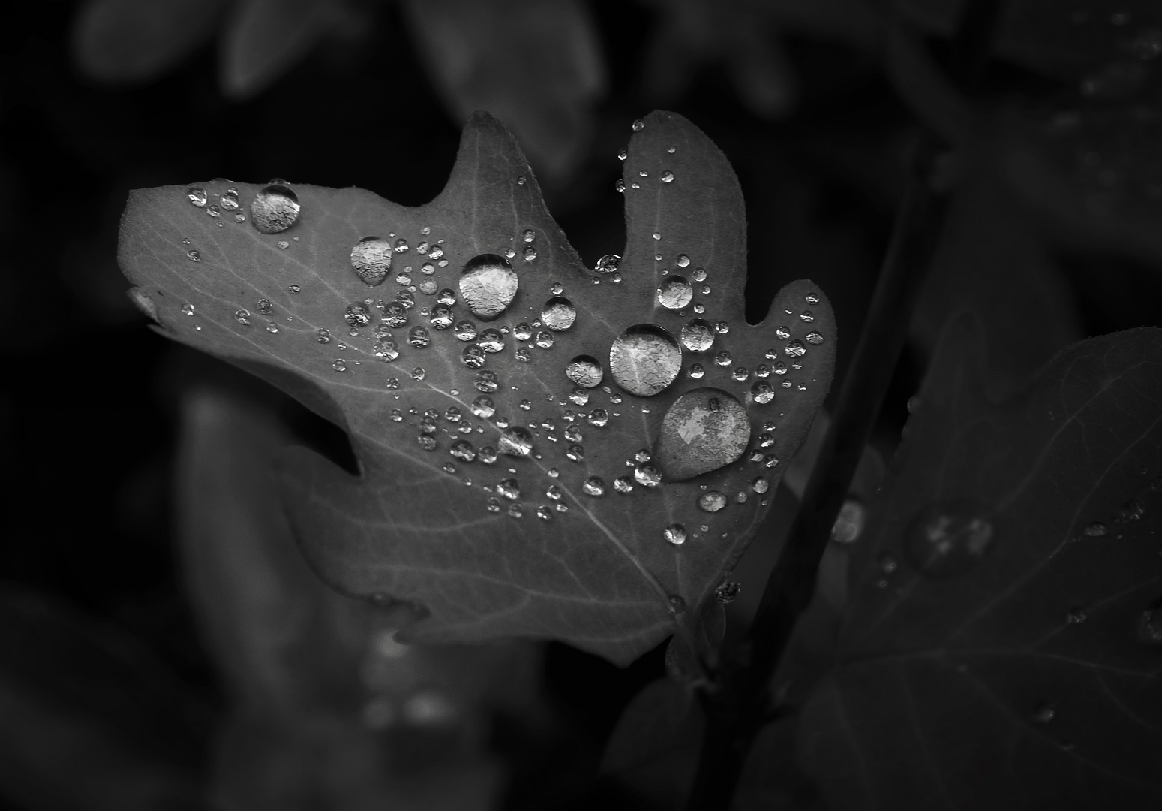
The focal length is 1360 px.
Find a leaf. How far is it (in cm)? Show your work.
Position in the image: (451, 497)
Opposite edges: (126, 270), (776, 474)
Apparent span = √((776 − 126)² + (474 − 270)²) = 681 px
Actual span ≈ 4.3 cm
Depth = focal length × actual span ÷ apparent span = 1360 × 4.3 ÷ 681 = 8.6 cm
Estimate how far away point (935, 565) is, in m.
0.09
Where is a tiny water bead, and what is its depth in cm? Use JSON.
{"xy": [702, 433], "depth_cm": 8.5}
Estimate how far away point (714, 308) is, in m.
0.09
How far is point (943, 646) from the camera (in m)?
0.09
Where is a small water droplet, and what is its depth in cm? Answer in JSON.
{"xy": [947, 539], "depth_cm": 9.0}
